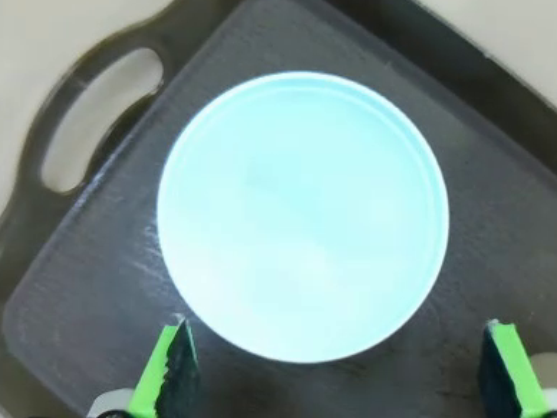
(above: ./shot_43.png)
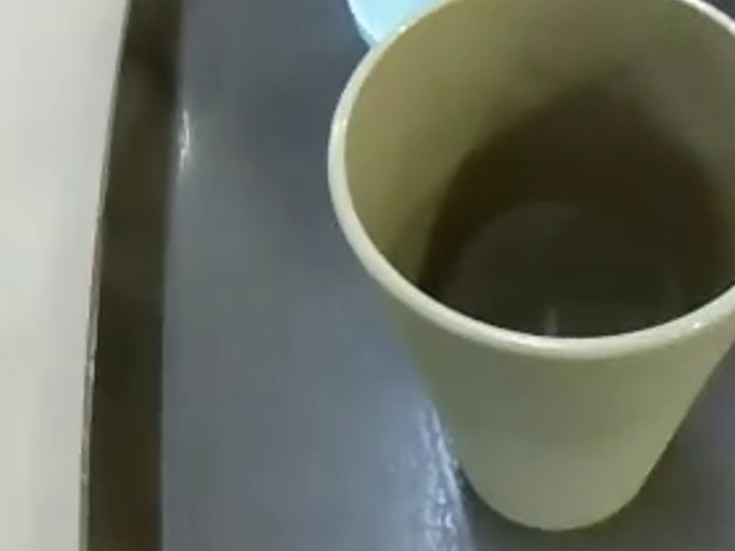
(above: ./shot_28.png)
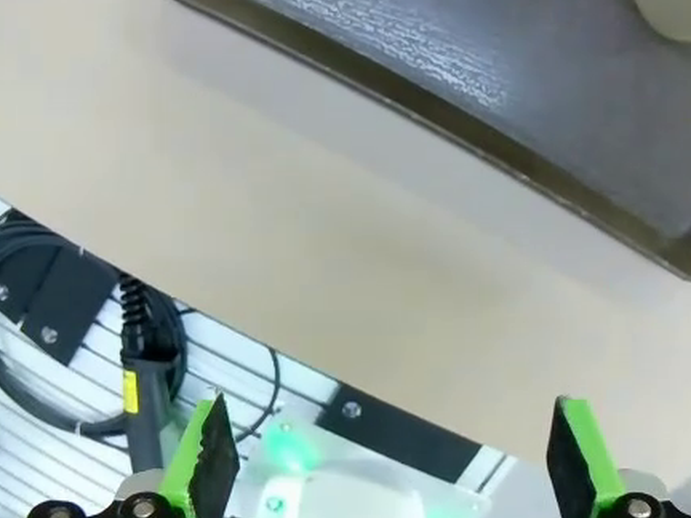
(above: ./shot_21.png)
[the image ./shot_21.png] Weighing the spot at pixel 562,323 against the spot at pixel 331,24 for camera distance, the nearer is the spot at pixel 331,24.
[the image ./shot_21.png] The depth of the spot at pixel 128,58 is 0.304 m.
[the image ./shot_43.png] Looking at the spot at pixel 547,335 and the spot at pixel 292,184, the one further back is the spot at pixel 547,335.
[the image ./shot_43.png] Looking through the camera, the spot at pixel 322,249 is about 0.198 m away.
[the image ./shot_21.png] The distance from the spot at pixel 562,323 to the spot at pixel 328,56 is 0.214 m.
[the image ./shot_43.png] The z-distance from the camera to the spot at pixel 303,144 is 0.201 m.
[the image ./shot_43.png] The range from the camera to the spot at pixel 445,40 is 0.244 m.
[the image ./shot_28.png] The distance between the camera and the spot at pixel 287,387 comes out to 0.329 m.
